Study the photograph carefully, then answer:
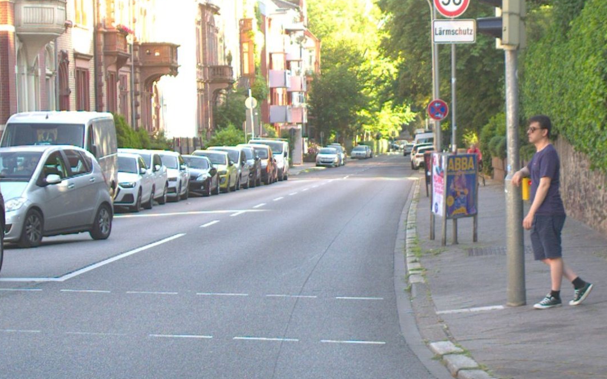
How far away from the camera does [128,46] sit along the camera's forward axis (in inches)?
2921

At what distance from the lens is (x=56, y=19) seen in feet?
192

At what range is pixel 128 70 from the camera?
7583 cm

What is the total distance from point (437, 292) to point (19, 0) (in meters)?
39.2

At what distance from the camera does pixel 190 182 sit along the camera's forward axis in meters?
57.0

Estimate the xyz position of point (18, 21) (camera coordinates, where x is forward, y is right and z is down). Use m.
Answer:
(57.15, -8.44, -4.96)

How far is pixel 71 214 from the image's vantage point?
29.8 meters

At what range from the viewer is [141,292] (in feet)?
64.1

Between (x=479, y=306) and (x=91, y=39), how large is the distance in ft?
172

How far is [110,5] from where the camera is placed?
7309 centimetres

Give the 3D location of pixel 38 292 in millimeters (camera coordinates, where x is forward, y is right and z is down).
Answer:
(19176, -2636, 1021)

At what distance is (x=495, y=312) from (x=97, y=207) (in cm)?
1427

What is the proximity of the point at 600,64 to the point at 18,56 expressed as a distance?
34670mm

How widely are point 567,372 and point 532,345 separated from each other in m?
1.71

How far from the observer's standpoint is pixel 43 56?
59.6 metres

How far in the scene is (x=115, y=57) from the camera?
73.4 meters

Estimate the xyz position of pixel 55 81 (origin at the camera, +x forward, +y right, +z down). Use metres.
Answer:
(61.63, -7.91, -3.43)
